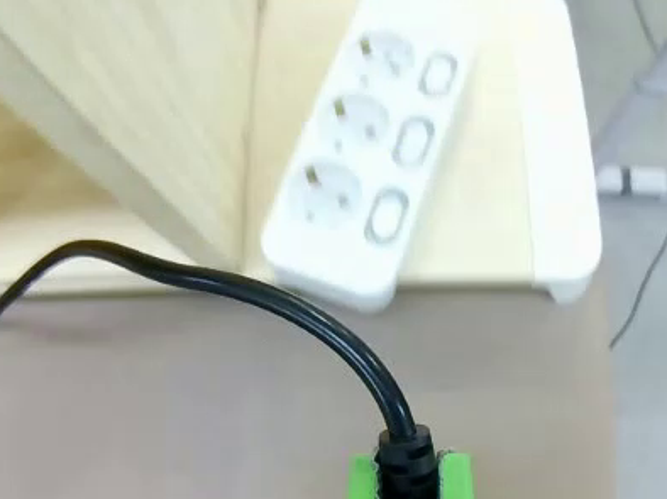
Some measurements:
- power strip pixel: <368, 159>
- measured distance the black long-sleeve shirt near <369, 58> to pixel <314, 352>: no black long-sleeve shirt in view
